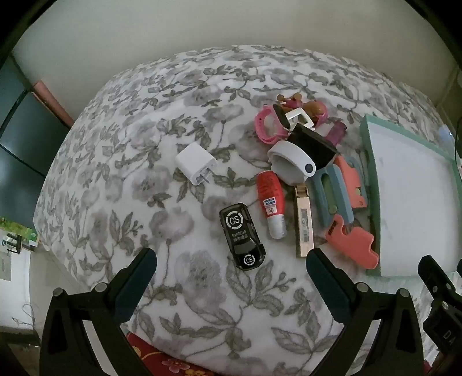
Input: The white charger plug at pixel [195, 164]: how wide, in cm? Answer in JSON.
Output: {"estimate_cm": 4.8}
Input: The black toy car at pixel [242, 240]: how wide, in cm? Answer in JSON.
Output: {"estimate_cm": 3.1}
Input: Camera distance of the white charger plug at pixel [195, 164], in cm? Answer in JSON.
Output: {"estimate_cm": 20.9}
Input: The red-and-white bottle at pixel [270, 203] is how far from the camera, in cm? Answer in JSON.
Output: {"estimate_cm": 18.2}
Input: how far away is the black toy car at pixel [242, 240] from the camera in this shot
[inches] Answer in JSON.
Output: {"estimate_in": 6.6}
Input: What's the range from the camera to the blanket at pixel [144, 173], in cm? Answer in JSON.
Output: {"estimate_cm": 25.2}
